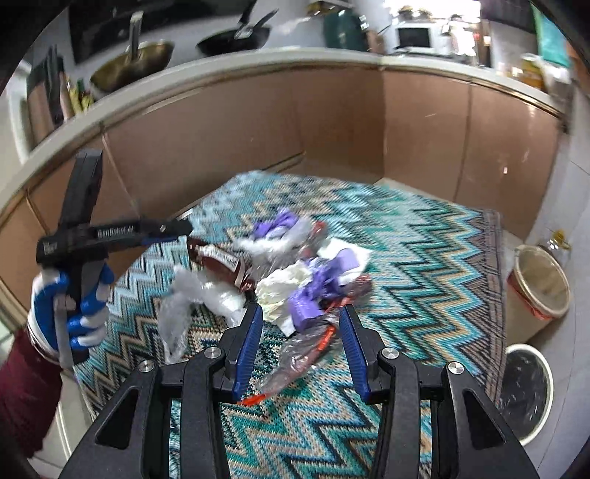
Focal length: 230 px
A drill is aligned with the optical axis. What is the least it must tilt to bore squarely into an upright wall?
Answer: 40°
